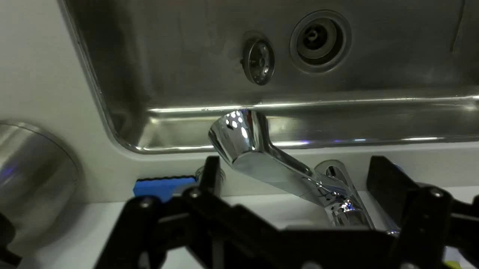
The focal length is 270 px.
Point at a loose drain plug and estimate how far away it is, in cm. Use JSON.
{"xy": [259, 61], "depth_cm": 50.2}
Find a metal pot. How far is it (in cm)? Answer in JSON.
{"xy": [34, 175], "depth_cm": 40.8}
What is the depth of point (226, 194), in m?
0.519
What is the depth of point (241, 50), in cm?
50.9
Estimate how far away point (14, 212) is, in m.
0.380
